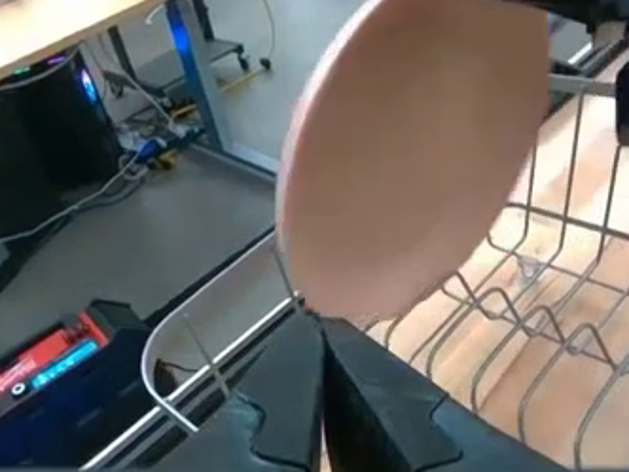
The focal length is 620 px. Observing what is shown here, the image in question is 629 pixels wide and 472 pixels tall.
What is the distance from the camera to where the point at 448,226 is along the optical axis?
0.329 metres

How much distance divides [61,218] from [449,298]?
2.094 meters

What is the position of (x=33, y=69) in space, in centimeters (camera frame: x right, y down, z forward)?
(-100.1, -59.3, 210.1)

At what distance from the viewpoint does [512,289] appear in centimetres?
44.8

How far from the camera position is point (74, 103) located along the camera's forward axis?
89.10 inches

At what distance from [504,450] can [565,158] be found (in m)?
0.553

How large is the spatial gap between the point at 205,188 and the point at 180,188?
0.361 ft

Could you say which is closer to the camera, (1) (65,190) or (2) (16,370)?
(2) (16,370)

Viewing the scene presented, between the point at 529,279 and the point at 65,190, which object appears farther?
the point at 65,190

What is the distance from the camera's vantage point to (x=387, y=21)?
10.13 inches

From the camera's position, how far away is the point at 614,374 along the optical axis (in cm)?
36.7

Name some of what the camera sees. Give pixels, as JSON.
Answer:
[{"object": "wires", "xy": [576, 340]}]

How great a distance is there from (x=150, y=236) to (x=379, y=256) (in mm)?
1911

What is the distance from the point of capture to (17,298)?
1.978m

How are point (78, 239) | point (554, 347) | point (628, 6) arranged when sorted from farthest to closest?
point (78, 239) → point (554, 347) → point (628, 6)

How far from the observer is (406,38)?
0.268m

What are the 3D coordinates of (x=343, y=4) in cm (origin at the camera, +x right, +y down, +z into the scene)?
(16.1, -131.9, 352.0)

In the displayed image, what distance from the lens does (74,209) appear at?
228.4cm
